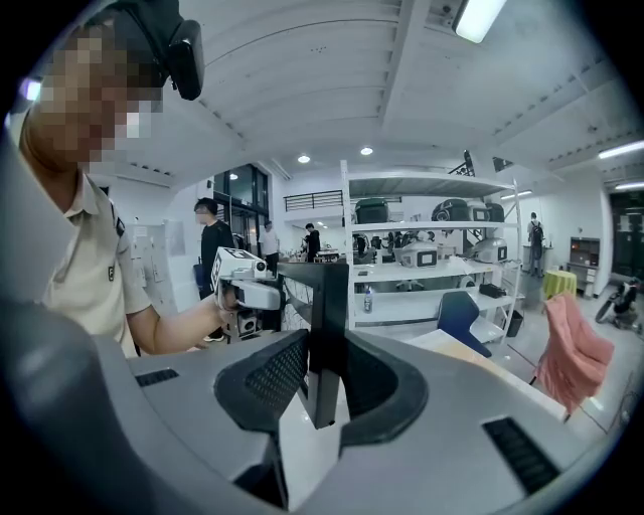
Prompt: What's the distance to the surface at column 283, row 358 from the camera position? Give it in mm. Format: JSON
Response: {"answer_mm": 77}

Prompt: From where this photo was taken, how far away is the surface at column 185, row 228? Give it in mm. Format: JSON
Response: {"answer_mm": 2274}

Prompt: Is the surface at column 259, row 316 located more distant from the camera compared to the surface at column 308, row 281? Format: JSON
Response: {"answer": true}

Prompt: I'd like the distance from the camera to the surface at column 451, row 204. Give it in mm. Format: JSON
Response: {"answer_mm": 1060}

